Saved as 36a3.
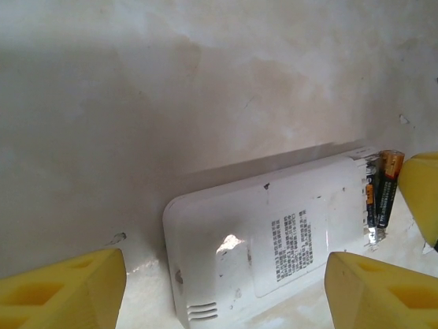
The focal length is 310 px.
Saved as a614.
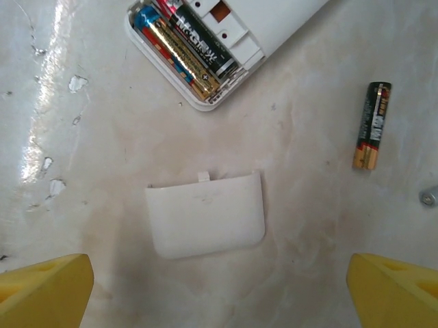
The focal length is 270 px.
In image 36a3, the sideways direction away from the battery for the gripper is left.
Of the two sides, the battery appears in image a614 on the right.
